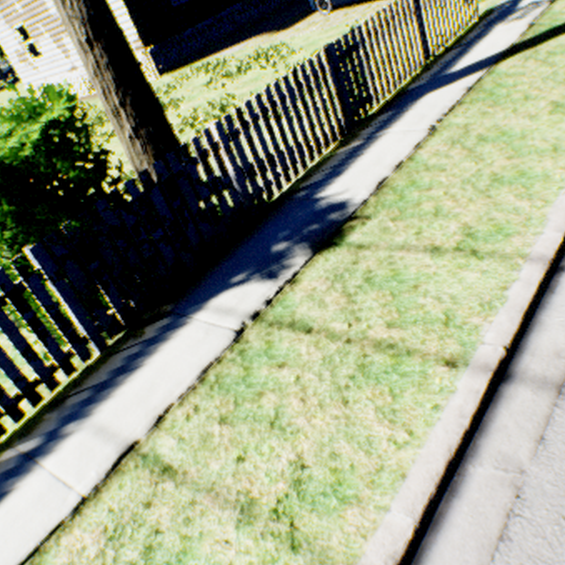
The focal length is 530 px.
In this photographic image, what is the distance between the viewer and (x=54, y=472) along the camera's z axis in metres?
4.01

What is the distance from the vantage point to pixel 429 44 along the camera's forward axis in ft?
31.2

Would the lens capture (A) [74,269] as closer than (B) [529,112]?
Yes

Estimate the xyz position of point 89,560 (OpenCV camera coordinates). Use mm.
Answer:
(-1177, 1691, 3255)

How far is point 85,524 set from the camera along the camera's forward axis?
3.50 meters

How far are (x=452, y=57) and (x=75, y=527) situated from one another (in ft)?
29.2

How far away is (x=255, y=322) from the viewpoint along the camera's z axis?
470 centimetres

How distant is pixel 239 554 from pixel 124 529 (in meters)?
0.86

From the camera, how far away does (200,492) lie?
11.1 feet

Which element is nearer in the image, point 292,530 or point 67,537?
point 292,530

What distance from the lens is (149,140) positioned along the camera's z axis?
735 cm

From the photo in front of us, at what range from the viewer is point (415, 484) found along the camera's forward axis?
2942 mm

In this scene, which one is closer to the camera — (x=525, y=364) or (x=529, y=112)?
(x=525, y=364)

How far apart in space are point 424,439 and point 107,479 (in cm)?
220

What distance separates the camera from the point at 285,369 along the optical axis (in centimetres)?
406

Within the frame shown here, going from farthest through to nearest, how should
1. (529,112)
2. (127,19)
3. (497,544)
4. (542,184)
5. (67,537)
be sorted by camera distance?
(127,19) → (529,112) → (542,184) → (67,537) → (497,544)

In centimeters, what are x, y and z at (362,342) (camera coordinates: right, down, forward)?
(60, 45, 402)

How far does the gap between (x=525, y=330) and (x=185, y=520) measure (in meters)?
2.58

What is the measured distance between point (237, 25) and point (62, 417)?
2170 centimetres

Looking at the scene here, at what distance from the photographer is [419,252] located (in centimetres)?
472

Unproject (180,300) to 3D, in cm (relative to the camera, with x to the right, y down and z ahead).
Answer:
(-105, 18, 548)

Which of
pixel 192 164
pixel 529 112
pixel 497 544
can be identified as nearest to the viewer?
pixel 497 544

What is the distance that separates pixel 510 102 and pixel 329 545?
5922 mm
